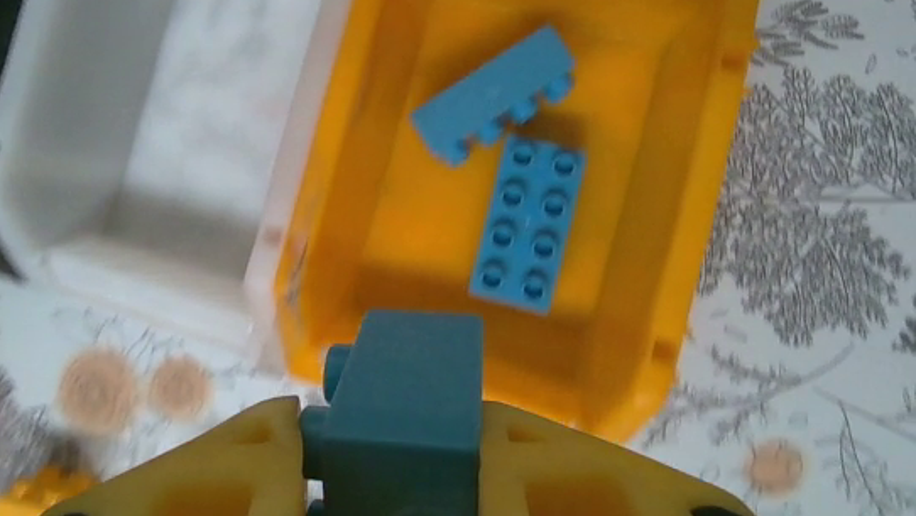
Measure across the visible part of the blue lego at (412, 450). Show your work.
Actual span ≈ 2.2 cm
Opposite edges: (305, 450), (479, 450)
Span in pixels = 479 − 305 = 174 px
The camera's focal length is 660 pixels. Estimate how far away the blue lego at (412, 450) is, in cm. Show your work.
Depth = focal length × actual span ÷ span in pixels = 660 × 2.2 ÷ 174 = 8.3 cm
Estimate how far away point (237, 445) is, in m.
0.08
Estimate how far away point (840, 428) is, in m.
0.25
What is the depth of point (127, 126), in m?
0.31
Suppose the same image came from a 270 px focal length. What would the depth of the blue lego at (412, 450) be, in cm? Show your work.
Depth = focal length × actual span ÷ span in pixels = 270 × 2.2 ÷ 174 = 3.4 cm
